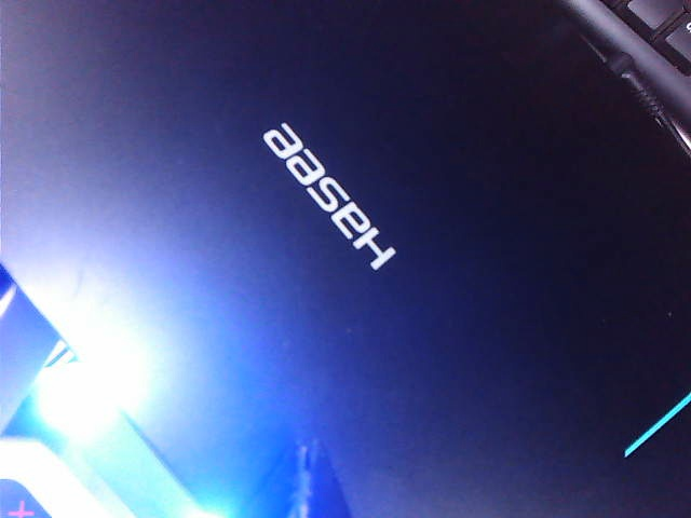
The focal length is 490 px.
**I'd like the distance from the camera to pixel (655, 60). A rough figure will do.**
approx. 0.23 meters

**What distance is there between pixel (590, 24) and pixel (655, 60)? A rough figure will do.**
approx. 0.04 meters

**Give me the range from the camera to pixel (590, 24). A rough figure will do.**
approx. 0.23 meters

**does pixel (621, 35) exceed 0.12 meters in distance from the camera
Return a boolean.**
true

